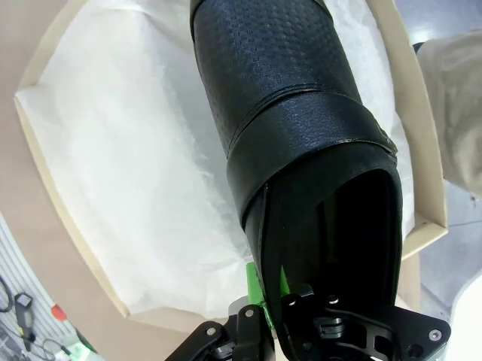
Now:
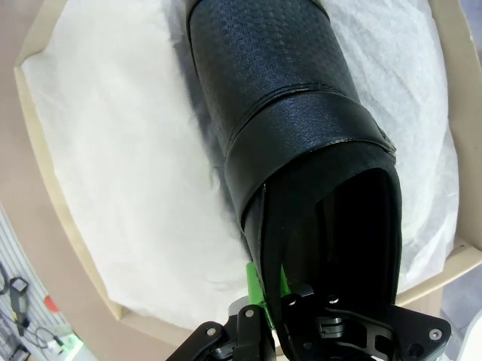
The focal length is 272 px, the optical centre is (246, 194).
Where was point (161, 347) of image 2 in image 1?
[165, 341]
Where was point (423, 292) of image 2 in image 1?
hidden
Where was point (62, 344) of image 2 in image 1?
[69, 354]
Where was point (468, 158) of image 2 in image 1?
[417, 147]
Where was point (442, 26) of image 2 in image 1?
[386, 36]
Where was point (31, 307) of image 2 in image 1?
[36, 321]
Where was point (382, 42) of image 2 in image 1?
hidden
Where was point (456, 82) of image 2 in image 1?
[401, 83]
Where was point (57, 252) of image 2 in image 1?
[64, 261]
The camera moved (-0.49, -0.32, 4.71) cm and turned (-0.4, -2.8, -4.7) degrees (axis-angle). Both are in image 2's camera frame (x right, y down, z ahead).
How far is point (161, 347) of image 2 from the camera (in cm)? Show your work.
Same point in image 1: (165, 341)
Lens distortion: too large to triangulate
Depth ≈ 37.3 cm
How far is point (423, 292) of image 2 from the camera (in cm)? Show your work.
Same point in image 1: hidden, so can't triangulate
Depth ≈ 20.0 cm
